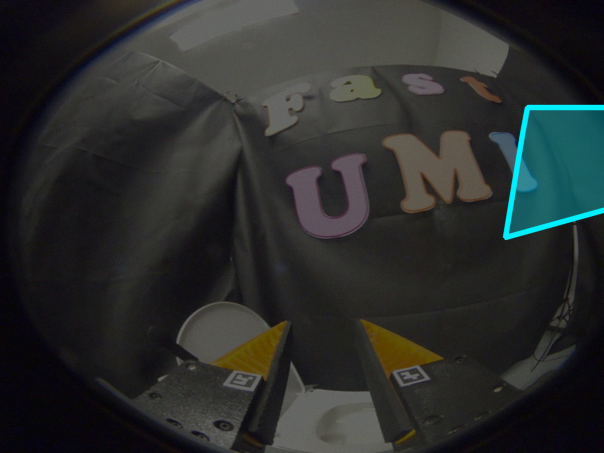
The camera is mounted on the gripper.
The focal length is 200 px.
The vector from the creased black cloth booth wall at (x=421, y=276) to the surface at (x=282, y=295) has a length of 474 millimeters.
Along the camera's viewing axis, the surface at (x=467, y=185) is 498 millimeters out.
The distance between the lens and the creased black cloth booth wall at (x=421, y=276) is 515 millimeters.
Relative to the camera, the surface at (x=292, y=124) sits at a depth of 893 millimeters.
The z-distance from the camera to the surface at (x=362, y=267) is 605 millimeters.
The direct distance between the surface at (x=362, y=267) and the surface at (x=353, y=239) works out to 112 millimeters.
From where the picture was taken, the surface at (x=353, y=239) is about 642 millimeters away.
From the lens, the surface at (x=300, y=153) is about 825 millimeters away.
